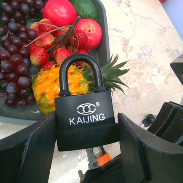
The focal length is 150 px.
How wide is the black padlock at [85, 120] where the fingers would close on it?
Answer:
About 5.1 cm.
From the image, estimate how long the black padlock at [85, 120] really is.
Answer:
About 8.6 cm.
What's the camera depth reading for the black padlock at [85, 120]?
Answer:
About 13.0 cm.
